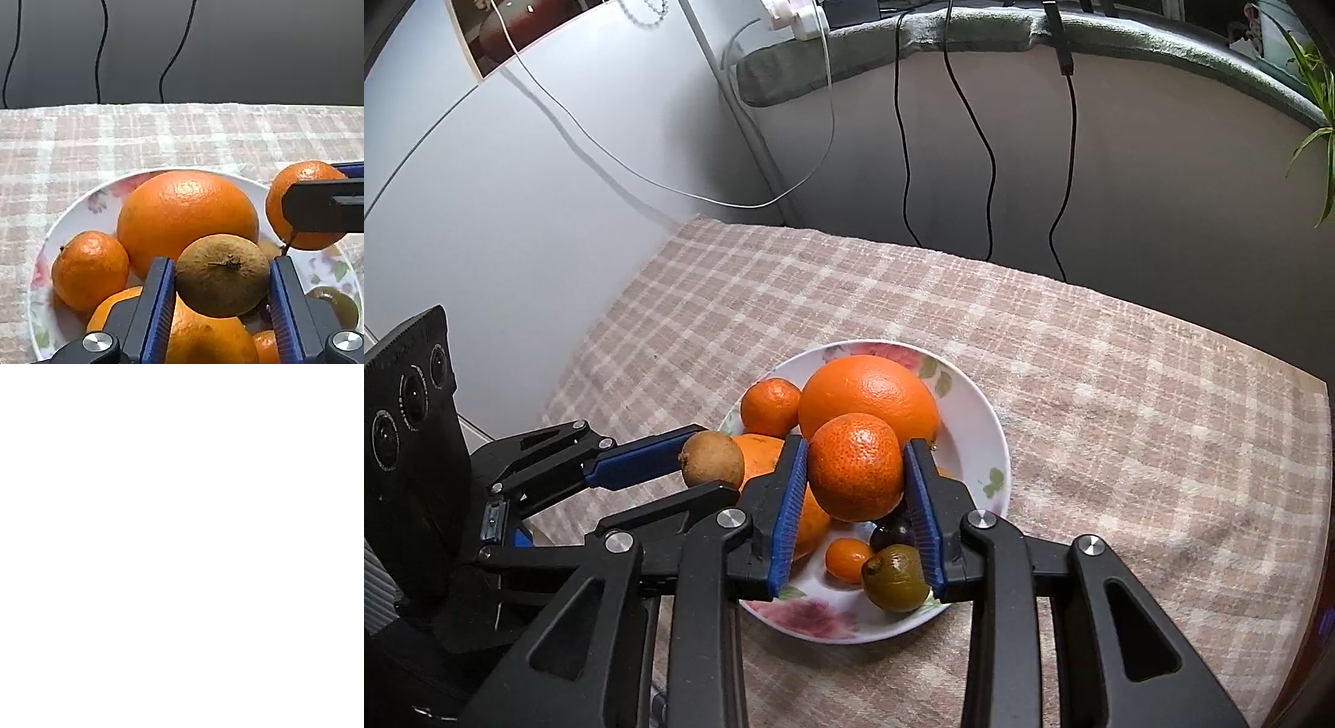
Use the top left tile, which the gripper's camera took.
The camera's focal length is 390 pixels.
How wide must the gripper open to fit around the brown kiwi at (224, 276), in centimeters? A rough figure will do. Close to 3 cm.
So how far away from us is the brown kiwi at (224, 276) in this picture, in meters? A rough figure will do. I'd say 0.11 m.
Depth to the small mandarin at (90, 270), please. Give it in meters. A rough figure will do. The small mandarin at (90, 270) sits about 0.16 m away.
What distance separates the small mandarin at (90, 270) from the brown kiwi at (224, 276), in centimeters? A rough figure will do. My estimate is 8 cm.
